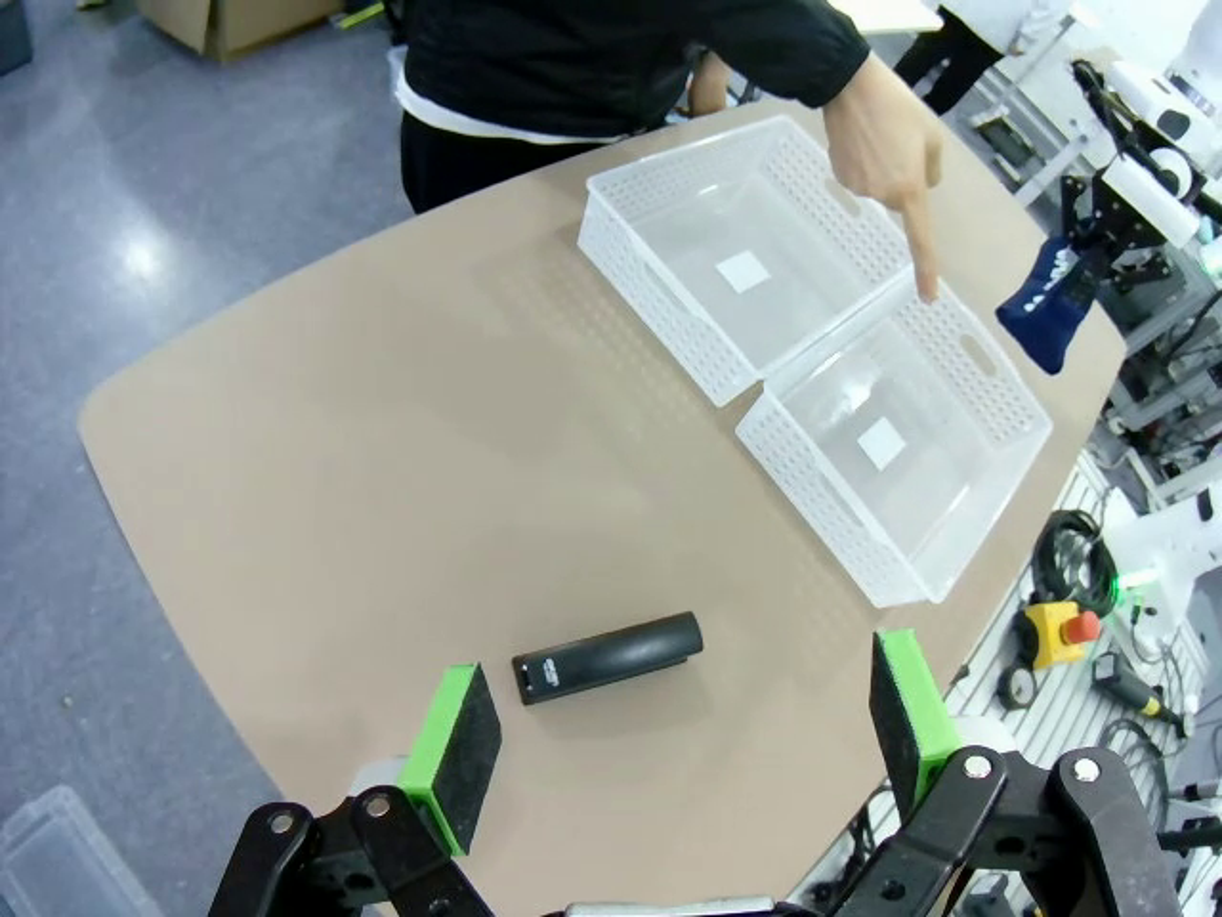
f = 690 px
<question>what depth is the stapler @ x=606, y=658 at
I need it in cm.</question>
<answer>41.6 cm.</answer>
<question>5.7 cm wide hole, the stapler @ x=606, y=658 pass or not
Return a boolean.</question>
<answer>True</answer>
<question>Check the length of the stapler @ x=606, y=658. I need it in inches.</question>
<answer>4.7 in.</answer>
